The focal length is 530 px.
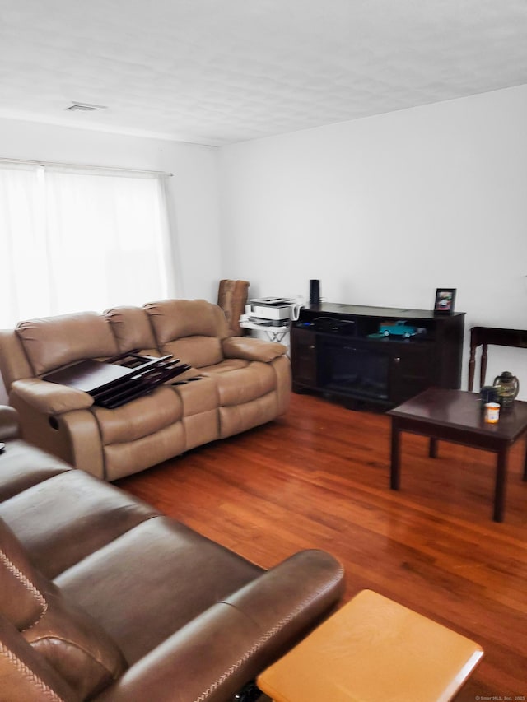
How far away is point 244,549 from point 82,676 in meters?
1.42

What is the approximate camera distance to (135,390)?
3098mm

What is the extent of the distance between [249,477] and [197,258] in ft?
9.69

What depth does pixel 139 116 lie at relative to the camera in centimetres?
395

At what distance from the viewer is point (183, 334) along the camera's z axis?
406 cm

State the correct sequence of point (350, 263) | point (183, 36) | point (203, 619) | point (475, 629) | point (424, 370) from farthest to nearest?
1. point (350, 263)
2. point (424, 370)
3. point (183, 36)
4. point (475, 629)
5. point (203, 619)

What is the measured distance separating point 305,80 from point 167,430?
2.27 meters

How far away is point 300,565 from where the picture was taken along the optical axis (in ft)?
4.51

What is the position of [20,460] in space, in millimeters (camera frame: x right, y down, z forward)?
(-1073, 483, 2326)

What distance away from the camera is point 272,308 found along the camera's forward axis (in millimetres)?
4684

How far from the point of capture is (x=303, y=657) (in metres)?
1.13

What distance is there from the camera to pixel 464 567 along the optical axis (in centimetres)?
220

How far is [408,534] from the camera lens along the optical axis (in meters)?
2.45

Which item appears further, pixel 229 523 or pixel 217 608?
pixel 229 523

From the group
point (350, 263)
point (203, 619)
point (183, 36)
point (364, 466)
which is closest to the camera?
point (203, 619)

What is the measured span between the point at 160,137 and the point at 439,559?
13.8 feet

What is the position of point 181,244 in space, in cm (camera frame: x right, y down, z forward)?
(-82, -106, 527)

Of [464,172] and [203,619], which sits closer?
[203,619]

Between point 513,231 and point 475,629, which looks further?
point 513,231

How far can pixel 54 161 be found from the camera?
13.9 feet

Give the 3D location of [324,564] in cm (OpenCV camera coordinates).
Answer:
(16, 56, 139)

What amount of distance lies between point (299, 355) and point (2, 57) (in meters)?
2.95

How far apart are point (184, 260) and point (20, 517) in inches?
148
